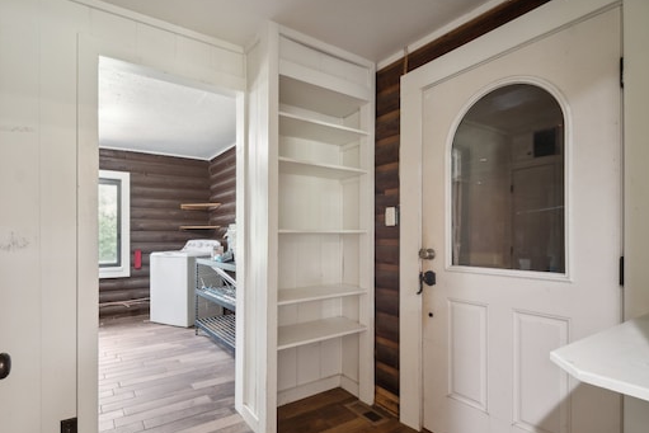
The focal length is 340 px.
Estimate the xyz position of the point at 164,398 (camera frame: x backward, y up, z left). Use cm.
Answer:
(-239, -135, 119)

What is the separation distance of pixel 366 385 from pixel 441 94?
6.51 ft

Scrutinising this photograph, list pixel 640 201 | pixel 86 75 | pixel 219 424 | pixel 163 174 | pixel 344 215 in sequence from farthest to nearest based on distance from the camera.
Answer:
pixel 163 174 → pixel 344 215 → pixel 219 424 → pixel 86 75 → pixel 640 201

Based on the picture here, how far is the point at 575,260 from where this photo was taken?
1.46 m

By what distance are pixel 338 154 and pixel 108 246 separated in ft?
13.3

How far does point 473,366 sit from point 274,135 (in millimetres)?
1695

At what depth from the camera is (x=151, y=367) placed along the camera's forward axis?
2.94 m

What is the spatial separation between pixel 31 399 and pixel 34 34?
5.77 ft

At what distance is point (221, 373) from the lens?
2.83 m

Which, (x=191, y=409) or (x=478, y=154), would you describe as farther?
(x=191, y=409)

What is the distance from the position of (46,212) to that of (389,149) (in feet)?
6.52

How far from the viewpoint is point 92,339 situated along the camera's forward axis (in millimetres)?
1701

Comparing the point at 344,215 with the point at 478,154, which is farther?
the point at 344,215

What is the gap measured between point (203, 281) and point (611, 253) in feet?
13.5

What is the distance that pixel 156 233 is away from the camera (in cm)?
523

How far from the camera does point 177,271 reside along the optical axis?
14.2 ft

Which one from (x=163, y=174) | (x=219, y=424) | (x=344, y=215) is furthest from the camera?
(x=163, y=174)

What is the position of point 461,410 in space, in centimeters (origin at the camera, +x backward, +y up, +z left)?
(-183, -108, -76)

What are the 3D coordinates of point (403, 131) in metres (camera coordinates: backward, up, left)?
(-2.18, 0.54, -0.50)

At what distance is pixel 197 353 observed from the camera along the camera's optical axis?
3321mm

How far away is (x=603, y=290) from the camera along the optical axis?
138cm

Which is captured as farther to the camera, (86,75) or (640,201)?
(86,75)

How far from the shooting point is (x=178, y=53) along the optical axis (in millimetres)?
2030
